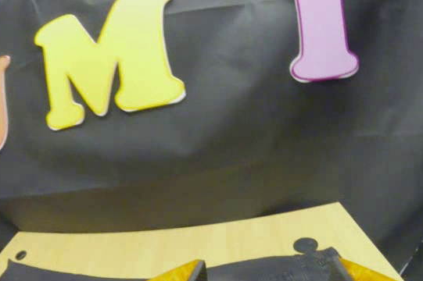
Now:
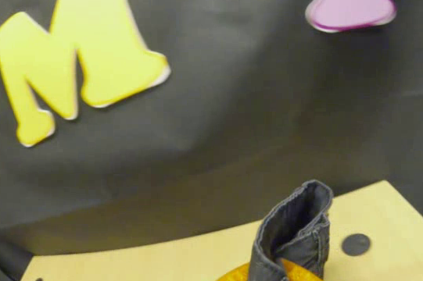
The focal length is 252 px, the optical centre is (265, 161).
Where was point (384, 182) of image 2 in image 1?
[337, 203]
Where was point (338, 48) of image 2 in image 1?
[309, 94]
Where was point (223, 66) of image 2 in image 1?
[224, 98]
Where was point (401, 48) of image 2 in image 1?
[361, 96]
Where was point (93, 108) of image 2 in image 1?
[121, 111]
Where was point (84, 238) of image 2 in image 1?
[78, 218]
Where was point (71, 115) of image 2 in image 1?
[101, 112]
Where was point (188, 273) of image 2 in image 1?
[166, 255]
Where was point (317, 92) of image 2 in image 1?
[289, 125]
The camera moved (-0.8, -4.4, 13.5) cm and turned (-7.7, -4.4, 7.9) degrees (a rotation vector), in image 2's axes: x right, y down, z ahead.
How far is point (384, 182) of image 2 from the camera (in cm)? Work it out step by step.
Match in image 1: (337, 203)
Lens distortion: too large to triangulate
Depth ≈ 51.7 cm
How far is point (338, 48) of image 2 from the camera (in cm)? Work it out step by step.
Match in image 1: (309, 94)
Lens distortion: too large to triangulate
Depth ≈ 35.1 cm
